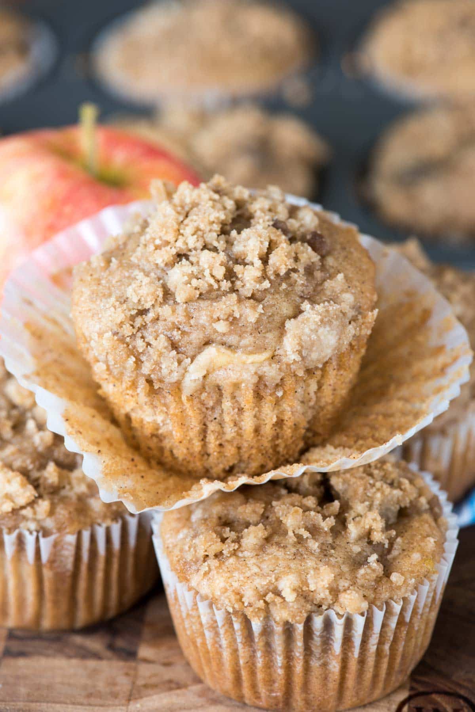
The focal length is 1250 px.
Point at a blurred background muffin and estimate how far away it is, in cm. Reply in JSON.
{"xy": [240, 145], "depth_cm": 44.2}
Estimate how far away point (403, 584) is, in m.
0.252
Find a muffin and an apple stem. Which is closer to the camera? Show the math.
Muffin: at (226, 325), depth ~ 25.2 cm
Apple stem: at (89, 135), depth ~ 32.3 cm
Compare the depths: 25.2 < 32.3
Answer: muffin
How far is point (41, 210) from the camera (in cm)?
31.5
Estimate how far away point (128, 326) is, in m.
0.255
